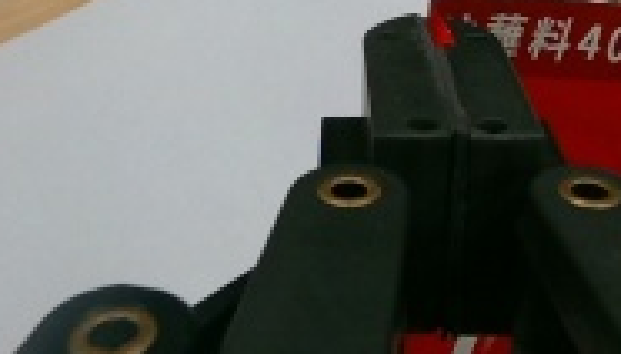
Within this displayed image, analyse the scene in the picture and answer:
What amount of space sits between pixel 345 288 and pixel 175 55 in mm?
329

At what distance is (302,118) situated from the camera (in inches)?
13.36

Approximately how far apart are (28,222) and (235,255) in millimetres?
93

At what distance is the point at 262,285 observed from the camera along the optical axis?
0.066 metres

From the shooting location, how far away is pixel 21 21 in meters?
0.429

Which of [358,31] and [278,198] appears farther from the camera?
[358,31]

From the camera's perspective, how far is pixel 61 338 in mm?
64

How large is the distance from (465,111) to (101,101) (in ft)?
0.976

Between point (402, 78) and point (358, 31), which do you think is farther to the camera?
point (358, 31)

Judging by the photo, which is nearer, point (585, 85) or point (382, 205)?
point (382, 205)

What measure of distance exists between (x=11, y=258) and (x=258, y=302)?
0.271 metres

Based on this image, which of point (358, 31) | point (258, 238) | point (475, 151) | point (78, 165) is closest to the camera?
point (475, 151)

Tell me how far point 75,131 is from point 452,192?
293 mm

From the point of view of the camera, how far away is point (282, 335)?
60 millimetres

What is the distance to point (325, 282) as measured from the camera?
0.066 m

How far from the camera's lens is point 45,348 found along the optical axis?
63 millimetres

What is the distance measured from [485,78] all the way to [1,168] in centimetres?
29.1

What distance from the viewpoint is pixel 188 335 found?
0.064 meters

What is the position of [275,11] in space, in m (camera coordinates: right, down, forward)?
(-0.018, -0.090, 0.391)

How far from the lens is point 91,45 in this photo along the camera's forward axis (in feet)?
1.280

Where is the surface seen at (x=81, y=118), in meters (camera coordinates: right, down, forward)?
(-0.108, -0.029, 0.356)

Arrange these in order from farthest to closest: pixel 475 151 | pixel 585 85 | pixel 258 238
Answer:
pixel 258 238 > pixel 585 85 > pixel 475 151

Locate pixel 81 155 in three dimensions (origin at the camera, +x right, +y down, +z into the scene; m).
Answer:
(-0.103, -0.011, 0.341)
